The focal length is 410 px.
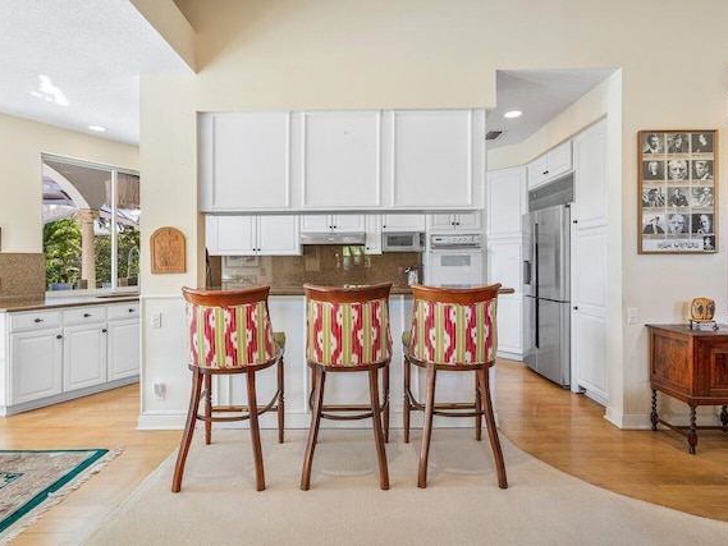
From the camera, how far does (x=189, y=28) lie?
2.89 metres

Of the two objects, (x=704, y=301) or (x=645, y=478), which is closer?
(x=645, y=478)

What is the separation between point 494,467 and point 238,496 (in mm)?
1456

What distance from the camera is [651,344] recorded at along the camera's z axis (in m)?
3.01

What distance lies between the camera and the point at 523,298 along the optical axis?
4.88 metres

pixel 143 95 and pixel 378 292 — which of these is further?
pixel 143 95

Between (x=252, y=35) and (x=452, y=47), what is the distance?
4.86 ft

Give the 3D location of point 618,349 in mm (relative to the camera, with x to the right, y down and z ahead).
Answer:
(1897, 573, 3090)

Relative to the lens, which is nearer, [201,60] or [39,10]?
[39,10]

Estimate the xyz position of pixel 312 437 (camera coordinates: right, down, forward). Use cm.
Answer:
(-27, 88, 216)

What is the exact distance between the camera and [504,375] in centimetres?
448

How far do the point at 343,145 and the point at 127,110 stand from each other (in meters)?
2.14

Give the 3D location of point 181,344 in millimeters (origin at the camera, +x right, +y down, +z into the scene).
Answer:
(-1368, 535, 3013)

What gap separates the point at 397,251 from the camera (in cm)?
495

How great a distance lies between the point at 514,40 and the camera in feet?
9.95

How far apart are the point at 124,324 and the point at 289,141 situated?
254 centimetres

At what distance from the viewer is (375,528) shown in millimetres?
1865

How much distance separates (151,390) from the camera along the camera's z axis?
3.00 metres

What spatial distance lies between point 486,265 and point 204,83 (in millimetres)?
3729

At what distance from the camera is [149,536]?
180 cm

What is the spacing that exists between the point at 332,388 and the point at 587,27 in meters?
3.26
